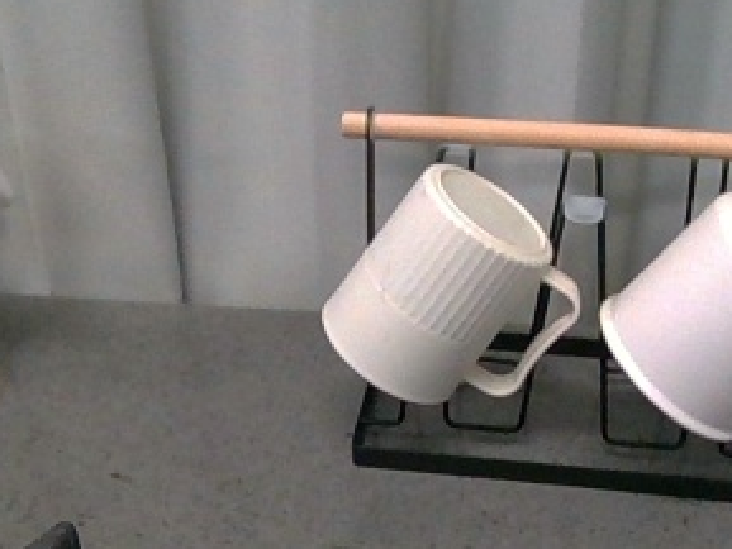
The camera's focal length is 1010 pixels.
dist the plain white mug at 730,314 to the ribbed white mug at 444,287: 129 mm
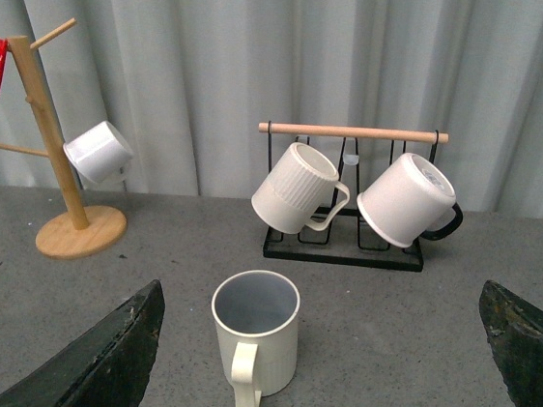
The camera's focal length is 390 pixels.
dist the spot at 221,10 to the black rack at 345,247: 386 mm
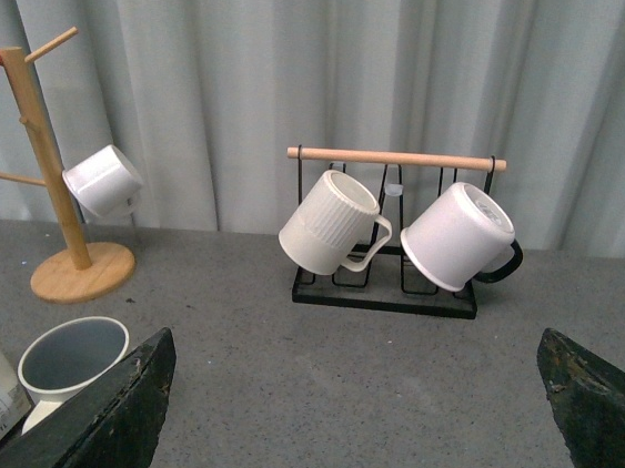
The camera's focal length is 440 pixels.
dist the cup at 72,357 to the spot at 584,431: 405 mm
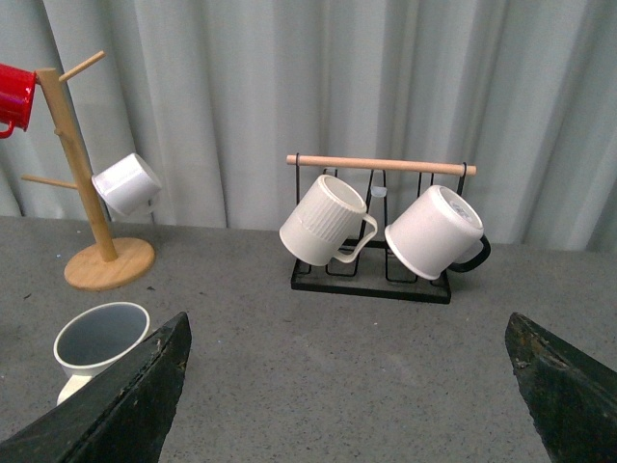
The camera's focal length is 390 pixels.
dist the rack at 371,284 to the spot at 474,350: 166 mm
